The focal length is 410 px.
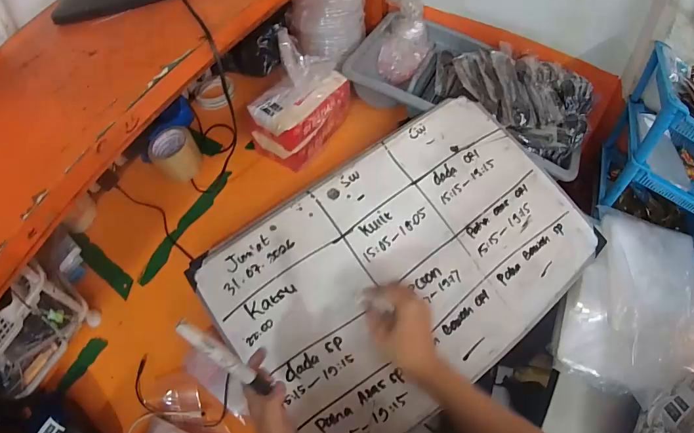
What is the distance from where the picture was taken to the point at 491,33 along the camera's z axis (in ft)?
2.644

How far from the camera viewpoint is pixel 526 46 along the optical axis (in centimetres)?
80.0

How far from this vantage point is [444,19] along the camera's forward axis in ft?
2.745

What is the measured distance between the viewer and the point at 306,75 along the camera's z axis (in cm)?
71.2

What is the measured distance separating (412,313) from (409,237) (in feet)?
0.614

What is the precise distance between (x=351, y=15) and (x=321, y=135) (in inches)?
10.48

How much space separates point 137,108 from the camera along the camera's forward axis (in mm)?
365

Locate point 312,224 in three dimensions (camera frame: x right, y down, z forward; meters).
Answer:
(-0.054, 0.013, 0.628)

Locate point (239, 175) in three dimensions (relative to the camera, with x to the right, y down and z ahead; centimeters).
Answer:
(-21.3, -8.1, 78.4)

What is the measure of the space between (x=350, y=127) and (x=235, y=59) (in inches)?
14.54

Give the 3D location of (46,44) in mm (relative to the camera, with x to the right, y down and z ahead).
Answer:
(-446, -256, 438)

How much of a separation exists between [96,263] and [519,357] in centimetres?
109.2

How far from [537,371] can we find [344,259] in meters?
0.790

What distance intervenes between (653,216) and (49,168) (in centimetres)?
100.5

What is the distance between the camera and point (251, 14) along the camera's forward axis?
45.7 cm

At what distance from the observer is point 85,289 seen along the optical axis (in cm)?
68.0

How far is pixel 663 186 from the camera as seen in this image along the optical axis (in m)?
0.559

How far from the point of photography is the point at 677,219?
26.61 inches
